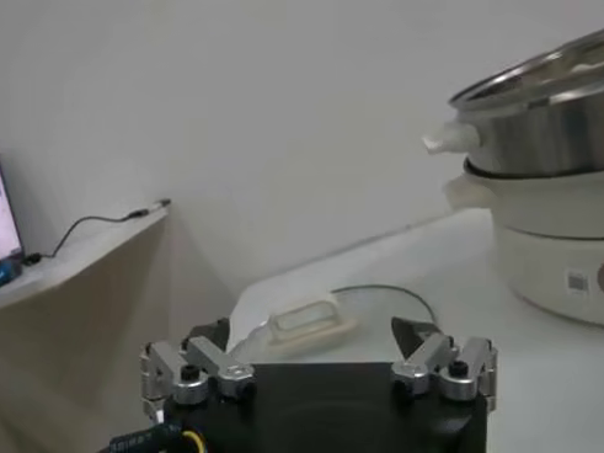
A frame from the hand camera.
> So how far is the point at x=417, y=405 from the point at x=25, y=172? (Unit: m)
0.896 meters
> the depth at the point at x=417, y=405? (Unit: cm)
14.5 centimeters
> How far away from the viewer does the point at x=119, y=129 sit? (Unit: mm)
749 millimeters
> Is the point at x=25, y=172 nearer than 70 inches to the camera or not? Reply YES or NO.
YES
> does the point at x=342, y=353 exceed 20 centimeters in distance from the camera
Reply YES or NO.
YES
